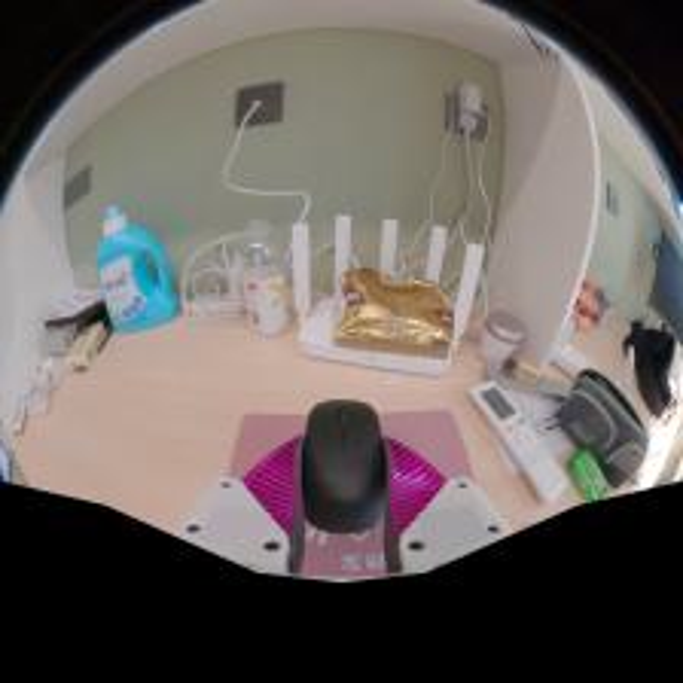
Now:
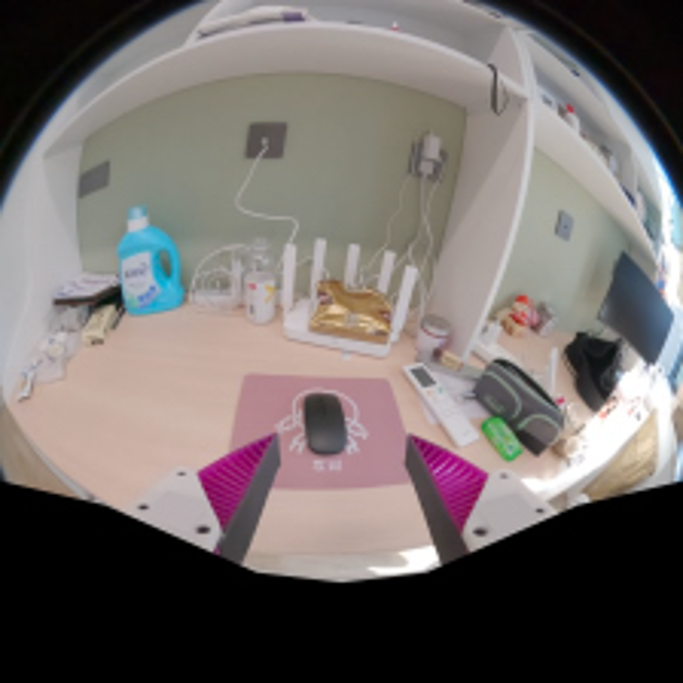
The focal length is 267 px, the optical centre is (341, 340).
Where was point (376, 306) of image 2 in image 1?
[430, 304]
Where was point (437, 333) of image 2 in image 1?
[508, 337]
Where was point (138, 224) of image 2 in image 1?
[115, 225]
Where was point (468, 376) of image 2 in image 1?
[545, 393]
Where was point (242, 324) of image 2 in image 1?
[246, 338]
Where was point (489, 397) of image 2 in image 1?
[577, 425]
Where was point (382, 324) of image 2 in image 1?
[441, 330]
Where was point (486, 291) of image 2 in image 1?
[571, 277]
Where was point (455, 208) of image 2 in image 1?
[510, 172]
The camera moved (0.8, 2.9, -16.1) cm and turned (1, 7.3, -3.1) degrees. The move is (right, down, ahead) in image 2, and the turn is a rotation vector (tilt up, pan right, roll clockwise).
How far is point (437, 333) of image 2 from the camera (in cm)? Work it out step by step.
In image 1: (508, 337)
Lens distortion: too large to triangulate
Estimated depth ≈ 53.2 cm
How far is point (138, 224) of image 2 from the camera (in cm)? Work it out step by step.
In image 1: (115, 225)
Lens distortion: too large to triangulate
Estimated depth ≈ 42.7 cm
